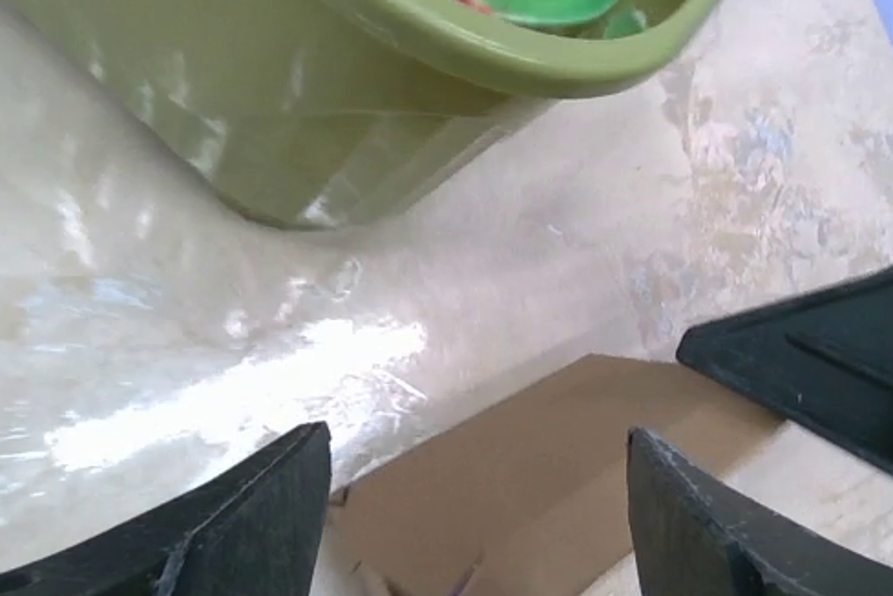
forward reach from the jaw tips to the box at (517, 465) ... 44 mm
